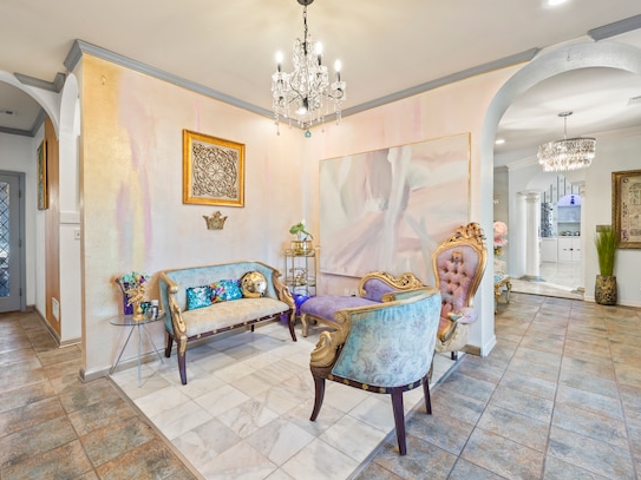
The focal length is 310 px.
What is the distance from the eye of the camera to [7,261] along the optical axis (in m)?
4.47

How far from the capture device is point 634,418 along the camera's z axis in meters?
2.34

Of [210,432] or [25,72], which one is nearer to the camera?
[210,432]

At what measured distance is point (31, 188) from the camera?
15.2 ft

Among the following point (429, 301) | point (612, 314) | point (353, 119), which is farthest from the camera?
point (612, 314)

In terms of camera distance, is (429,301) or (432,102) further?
(432,102)

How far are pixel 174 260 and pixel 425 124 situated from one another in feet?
10.4

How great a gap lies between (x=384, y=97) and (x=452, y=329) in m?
2.76

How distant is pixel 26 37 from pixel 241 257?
281cm

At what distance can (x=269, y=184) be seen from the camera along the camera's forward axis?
4.23 metres

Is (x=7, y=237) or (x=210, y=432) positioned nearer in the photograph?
(x=210, y=432)

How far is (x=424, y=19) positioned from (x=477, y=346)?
3057mm

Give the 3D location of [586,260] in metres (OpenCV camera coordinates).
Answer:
(4.71, 0.35, 5.90)

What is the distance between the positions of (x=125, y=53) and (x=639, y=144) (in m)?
7.40

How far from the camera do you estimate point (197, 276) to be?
3.31 metres

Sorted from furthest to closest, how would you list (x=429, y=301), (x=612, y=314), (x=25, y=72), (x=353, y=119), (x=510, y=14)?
1. (x=612, y=314)
2. (x=353, y=119)
3. (x=25, y=72)
4. (x=510, y=14)
5. (x=429, y=301)

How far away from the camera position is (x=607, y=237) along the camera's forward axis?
5.51m

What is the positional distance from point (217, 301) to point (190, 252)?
62 centimetres

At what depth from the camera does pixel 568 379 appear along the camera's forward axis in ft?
9.53

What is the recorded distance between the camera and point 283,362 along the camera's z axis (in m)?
3.10

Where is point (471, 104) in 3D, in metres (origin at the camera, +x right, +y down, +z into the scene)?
(1.53, -1.39, 3.28)

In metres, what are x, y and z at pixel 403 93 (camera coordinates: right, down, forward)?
(0.95, -1.71, 3.67)

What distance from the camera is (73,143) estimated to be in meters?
3.35
